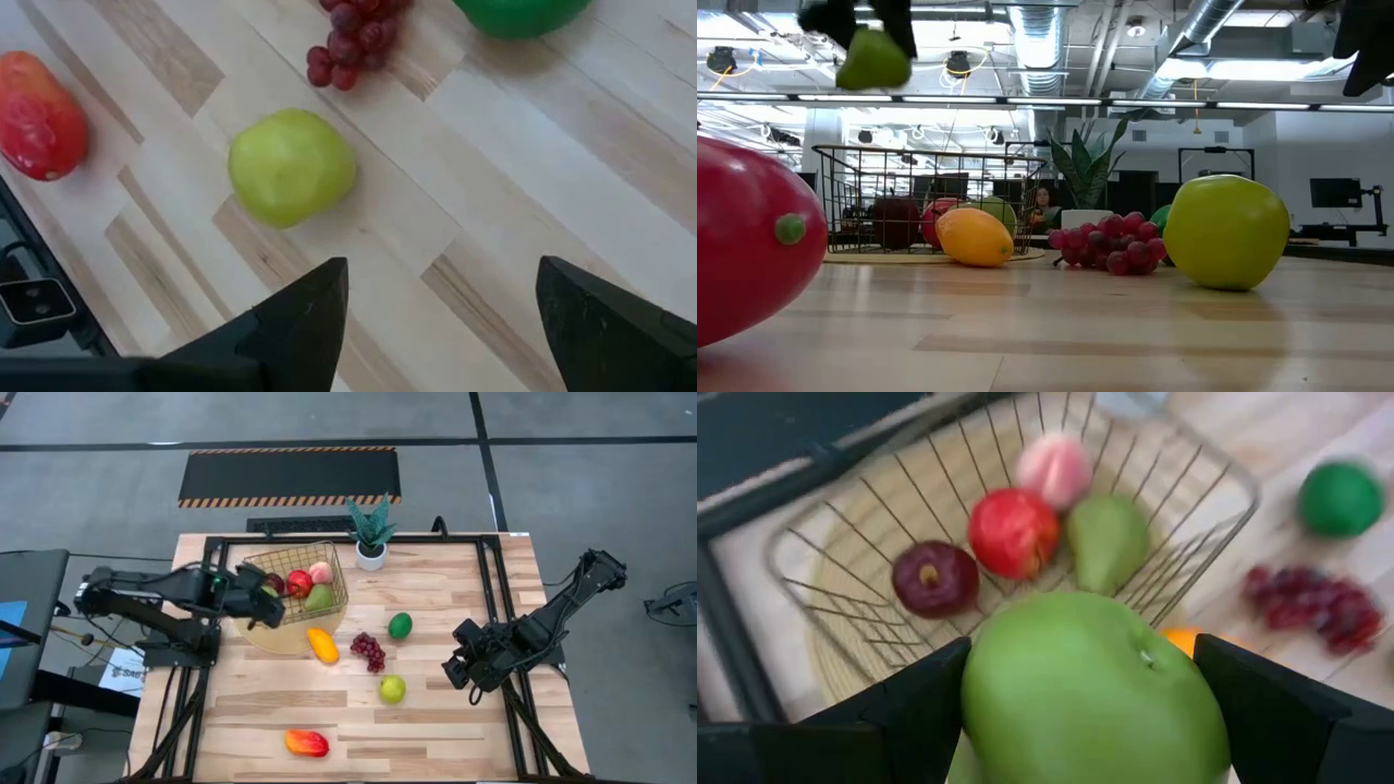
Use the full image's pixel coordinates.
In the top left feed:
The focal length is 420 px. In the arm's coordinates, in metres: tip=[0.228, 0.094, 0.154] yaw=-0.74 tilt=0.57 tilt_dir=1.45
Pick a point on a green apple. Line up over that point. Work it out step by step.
Green apple: at (293, 164)
Spot straight below the gripper: (517, 257)
Offset right in the image ~ -0.118 m
Offset up in the image ~ 0.055 m
Image right, in the arm's axes = (cos(yaw), sin(yaw)) = (cos(-0.74), sin(-0.74)) = (0.738, -0.674)
Image up, in the arm's axes = (-sin(yaw), cos(yaw)) = (0.674, 0.738)
Move = offset right * image right + offset up * image up = -0.118 * (0.738, -0.674) + 0.055 * (0.674, 0.738) = (-0.050, 0.120) m
New position = tip + move = (0.228, 0.094) + (-0.050, 0.120) = (0.178, 0.214) m
Length of the move = sqrt((-0.050)**2 + 0.120**2) = 0.130 m
Lined up before moving (within 0.02 m)? 0.130 >= 0.02, so no
